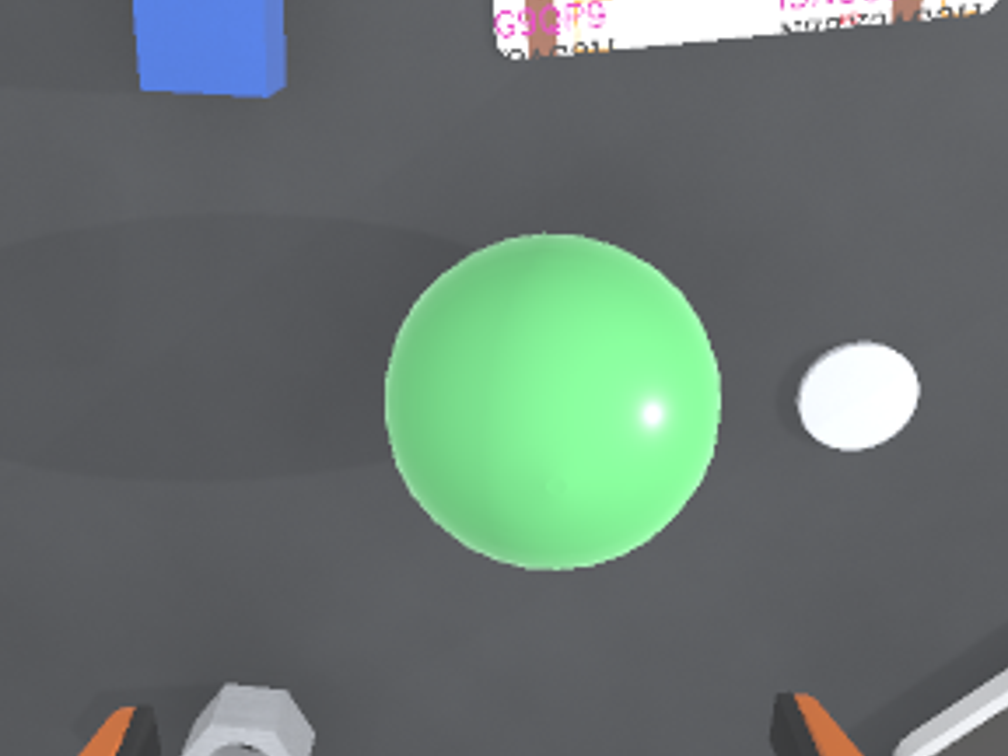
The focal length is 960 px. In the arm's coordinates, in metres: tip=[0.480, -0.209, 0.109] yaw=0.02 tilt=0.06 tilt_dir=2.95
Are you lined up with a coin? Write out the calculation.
Coin: at (859, 397)
Where the gripper would land: (480, 518)
Gap right in the picture ≈ 0.075 m
Gap up in the picture ≈ -0.003 m
Picture right, in the arm's axes = (cos(yaw), sin(yaw)) = (cos(0.02), sin(0.02)) = (1.000, 0.020)
Picture up, in the arm's axes = (-sin(yaw), cos(yaw)) = (-0.020, 1.000)
Move = gap right · picture right + gap up · picture up = 0.075 · (1.000, 0.020) + (-0.003) · (-0.020, 1.000) = (0.075, -0.002) m
Goal = tip + move = (0.480, -0.209) + (0.075, -0.002) = (0.555, -0.211) m
Length of the move = √(0.075² + (-0.002)²) = 0.075 m
Lined up (within 0.02 m)? 0.075 ≥ 0.02, so no
